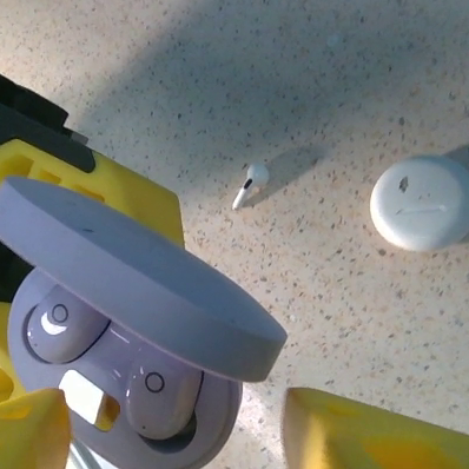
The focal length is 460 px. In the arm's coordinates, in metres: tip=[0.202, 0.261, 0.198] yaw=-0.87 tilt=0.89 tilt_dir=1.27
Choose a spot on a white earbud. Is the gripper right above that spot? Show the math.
White earbud: pixel (257, 176)
Going straight down, the gripper lands at: (175, 411)
Offset right in the picture ≈ -0.052 m (as if seen from straight overhead; perspective puts the point's pixel right of the landing spot)
Offset up in the picture ≈ 0.122 m
Picture right, in the arm's axes = (cos(yaw), sin(yaw)) = (cos(-0.87), sin(-0.87)) = (0.645, -0.764)
Picture up, in the arm's axes = (-sin(yaw), cos(yaw)) = (0.764, 0.645)
Move = offset right × picture right + offset up × picture up = -0.052 × (0.645, -0.764) + 0.122 × (0.764, 0.645) = (0.060, 0.118) m
Goal = tip + move = (0.202, 0.261) + (0.060, 0.118) = (0.262, 0.379) m
Distance to move = √(0.060² + 0.118²) = 0.132 m
Lined up (within 0.02 m)? 0.132 ≥ 0.02, so no
